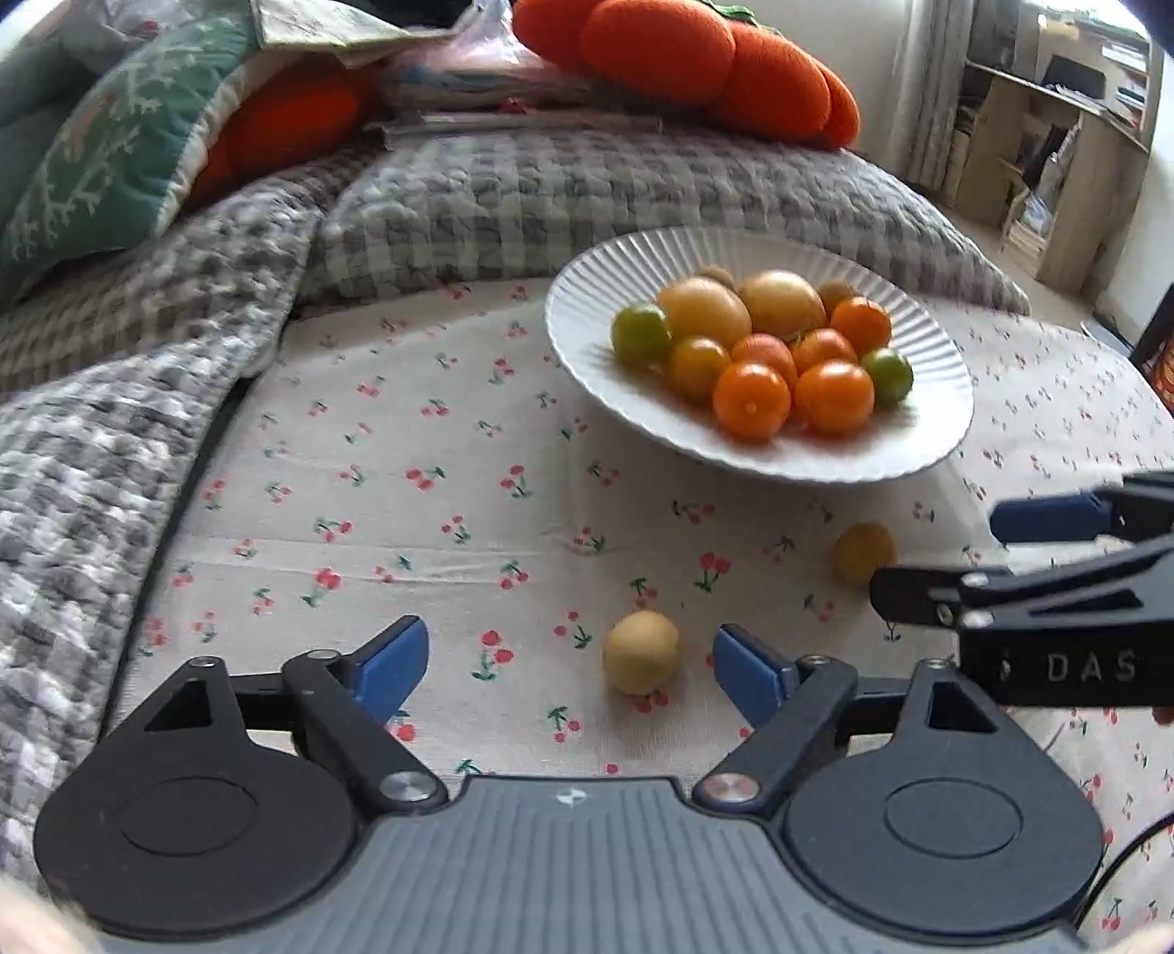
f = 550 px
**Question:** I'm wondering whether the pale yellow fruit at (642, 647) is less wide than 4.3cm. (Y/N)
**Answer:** Y

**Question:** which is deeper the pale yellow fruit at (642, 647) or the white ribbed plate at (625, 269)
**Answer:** the white ribbed plate

